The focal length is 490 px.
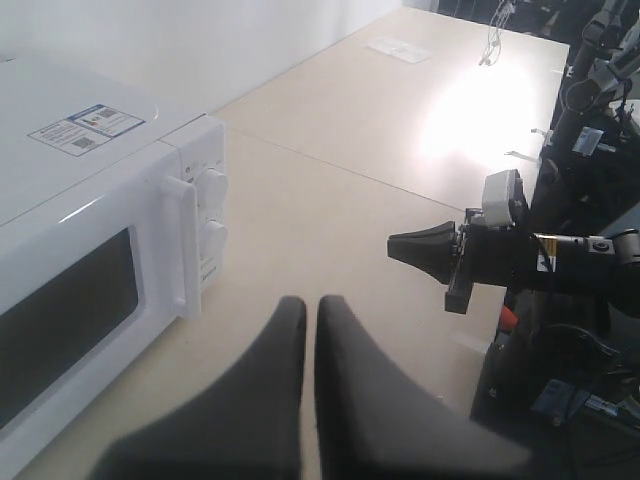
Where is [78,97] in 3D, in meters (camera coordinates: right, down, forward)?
(-0.252, -0.126, 0.522)

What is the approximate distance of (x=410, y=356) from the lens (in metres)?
0.619

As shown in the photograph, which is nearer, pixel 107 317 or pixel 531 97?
pixel 107 317

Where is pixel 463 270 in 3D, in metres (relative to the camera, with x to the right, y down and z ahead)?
(0.142, 0.051, 0.482)

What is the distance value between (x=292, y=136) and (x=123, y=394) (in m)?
0.626

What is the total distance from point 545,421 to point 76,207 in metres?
0.522

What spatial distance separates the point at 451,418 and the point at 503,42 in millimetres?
1782

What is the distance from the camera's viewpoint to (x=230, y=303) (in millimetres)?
654

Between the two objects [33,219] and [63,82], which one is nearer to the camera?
[33,219]

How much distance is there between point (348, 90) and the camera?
123.8cm

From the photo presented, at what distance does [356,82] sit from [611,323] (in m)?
0.949

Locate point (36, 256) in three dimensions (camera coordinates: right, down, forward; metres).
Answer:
(-0.200, 0.027, 0.353)

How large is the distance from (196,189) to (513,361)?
1.267 ft

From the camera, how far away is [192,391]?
552 millimetres

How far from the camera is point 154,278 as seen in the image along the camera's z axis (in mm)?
493

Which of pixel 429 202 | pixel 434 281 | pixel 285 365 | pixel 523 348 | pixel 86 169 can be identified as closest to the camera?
pixel 285 365

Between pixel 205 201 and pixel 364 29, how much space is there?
1.279 metres

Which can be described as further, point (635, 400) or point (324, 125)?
point (324, 125)

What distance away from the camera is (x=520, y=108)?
1233 millimetres

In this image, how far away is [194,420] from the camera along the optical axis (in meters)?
0.063

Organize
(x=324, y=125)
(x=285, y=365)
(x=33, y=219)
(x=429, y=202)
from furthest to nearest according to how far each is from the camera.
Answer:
1. (x=324, y=125)
2. (x=429, y=202)
3. (x=33, y=219)
4. (x=285, y=365)

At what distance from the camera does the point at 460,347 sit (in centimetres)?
63.7

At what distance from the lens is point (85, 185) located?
1.330 ft
